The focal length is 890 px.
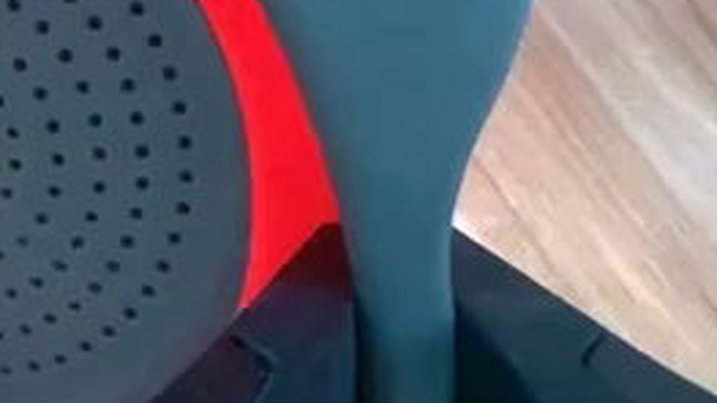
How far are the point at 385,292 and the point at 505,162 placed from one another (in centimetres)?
8.7

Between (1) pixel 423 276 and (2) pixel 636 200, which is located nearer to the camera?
(1) pixel 423 276

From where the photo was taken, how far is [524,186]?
0.166 meters

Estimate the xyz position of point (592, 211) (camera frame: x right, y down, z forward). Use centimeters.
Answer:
(4.3, 0.1, 16.6)

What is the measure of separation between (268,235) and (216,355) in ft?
0.231

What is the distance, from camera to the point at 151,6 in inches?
5.27

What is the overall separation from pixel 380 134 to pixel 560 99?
0.088 meters

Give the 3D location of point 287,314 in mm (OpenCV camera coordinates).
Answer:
(-6, 10, 79)

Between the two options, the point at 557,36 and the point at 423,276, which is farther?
the point at 557,36

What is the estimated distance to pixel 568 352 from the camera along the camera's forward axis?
7.2cm

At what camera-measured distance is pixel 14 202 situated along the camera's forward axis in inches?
5.92

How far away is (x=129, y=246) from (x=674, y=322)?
102 millimetres

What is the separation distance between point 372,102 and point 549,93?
0.088m

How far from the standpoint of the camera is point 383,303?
0.275 ft

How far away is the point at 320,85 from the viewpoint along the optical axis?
7.8 cm

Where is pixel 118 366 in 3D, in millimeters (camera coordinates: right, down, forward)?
(-43, 29, 159)

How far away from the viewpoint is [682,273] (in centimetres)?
16.9

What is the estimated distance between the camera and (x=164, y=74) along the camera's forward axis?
5.44 inches

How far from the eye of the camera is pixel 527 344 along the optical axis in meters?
0.074

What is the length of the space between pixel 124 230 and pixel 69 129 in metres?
0.019
